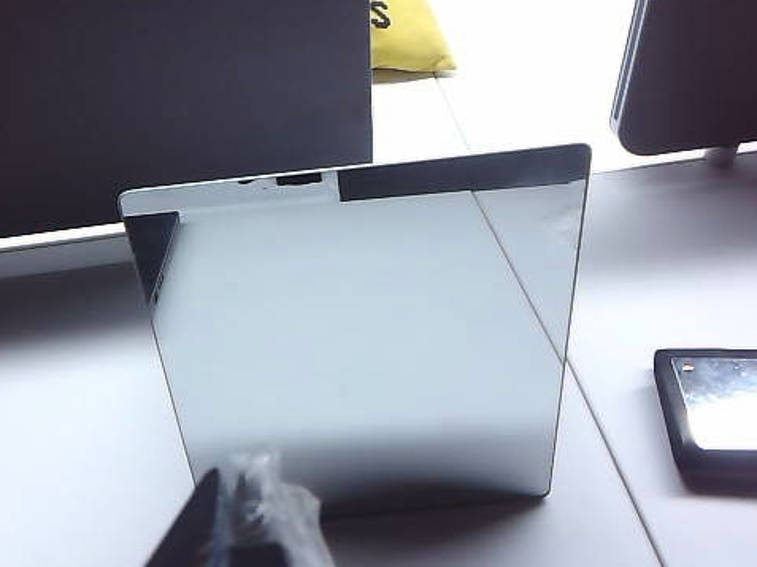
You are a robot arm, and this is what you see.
[request] Width of the standing screen please. I need it in cm. Tell me briefly.
[reply] 19.4 cm wide.
[request] How far is the standing screen from where the picture was taken (cm)? Tell me briefly.
[reply] Roughly 33.8 cm.
